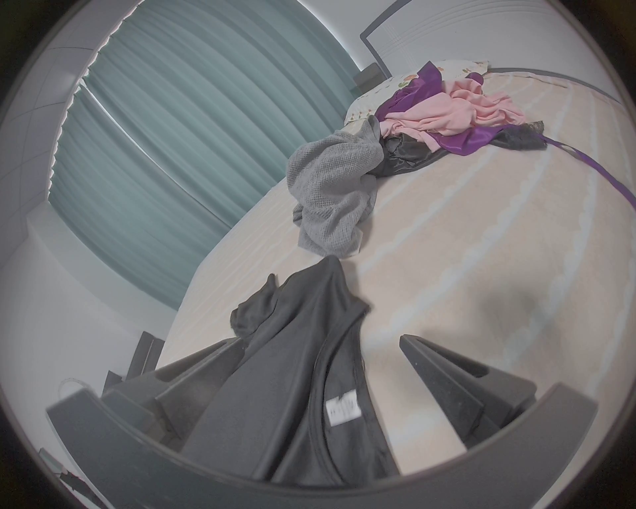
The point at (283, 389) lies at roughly 0.14 metres from the camera.
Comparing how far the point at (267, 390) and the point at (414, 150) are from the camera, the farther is the point at (414, 150).
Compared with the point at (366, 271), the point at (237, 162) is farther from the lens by 0.99 metres.
